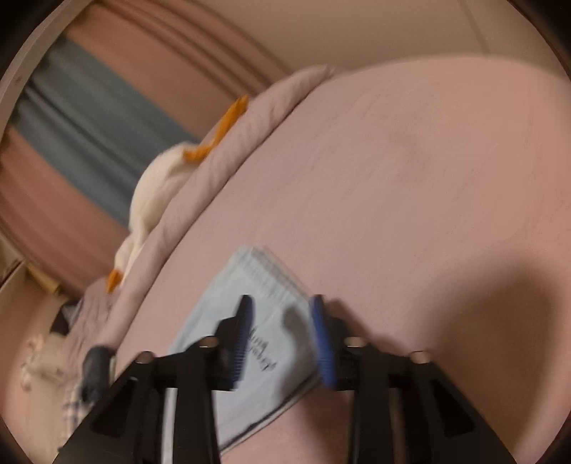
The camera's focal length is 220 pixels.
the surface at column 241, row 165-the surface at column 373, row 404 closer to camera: the surface at column 373, row 404
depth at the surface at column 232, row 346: 8.2 centimetres
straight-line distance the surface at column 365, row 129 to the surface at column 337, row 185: 9.2 centimetres
